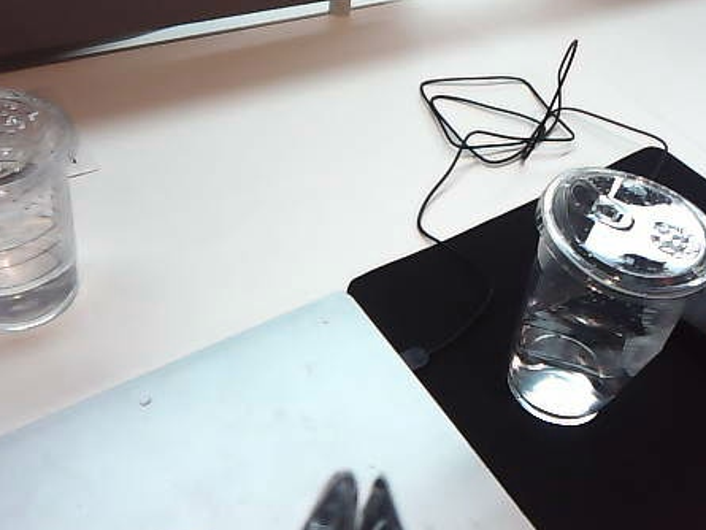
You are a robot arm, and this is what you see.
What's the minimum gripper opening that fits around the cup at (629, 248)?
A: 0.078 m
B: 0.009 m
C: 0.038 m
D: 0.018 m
A
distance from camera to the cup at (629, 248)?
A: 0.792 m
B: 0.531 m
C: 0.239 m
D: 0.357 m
D
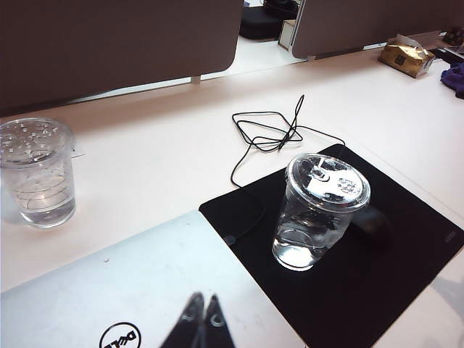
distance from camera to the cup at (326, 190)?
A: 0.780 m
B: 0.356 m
B
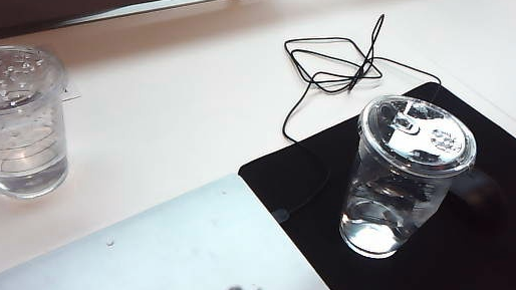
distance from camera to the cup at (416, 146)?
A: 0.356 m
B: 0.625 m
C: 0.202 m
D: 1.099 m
A
